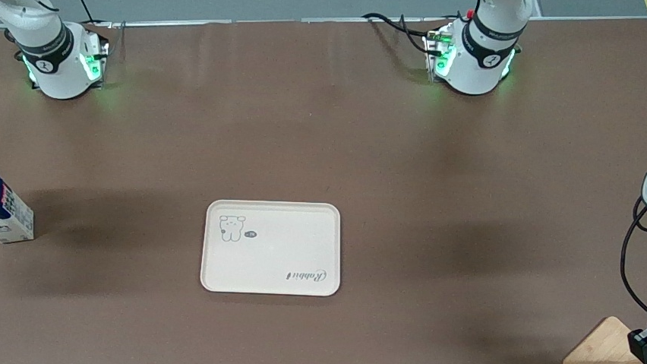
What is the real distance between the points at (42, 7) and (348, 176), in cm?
76.8
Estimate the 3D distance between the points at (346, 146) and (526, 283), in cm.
51.0
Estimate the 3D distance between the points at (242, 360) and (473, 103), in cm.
85.1
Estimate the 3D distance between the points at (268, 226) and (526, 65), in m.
0.801
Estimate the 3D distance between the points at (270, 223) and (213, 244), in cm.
13.9
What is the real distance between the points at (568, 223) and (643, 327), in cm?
26.1
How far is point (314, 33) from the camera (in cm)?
133.0
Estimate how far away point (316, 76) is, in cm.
128.1
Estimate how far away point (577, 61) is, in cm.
130.3
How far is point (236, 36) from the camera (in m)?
1.337
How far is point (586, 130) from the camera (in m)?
1.228
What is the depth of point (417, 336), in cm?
105.5
